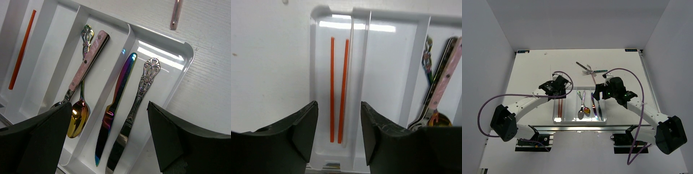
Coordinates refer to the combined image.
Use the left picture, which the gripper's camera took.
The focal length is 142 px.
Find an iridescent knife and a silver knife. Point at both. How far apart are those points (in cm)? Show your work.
Iridescent knife: at (115, 105), depth ≈ 24.8 cm
Silver knife: at (139, 98), depth ≈ 23.5 cm
Difference in the image plane ≈ 4.1 cm
Depth difference = 24.8 - 23.5 = 1.3 cm
Total distance = sqrt(difference in the image plane^2 + depth difference^2) = sqrt(4.1^2 + 1.3^2) = 4.3 cm
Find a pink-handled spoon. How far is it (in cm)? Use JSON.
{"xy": [88, 59], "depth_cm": 23.7}
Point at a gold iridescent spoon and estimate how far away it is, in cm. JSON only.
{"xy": [77, 121], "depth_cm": 24.3}
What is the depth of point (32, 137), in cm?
7.8
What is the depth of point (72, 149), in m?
0.28
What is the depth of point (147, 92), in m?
0.23
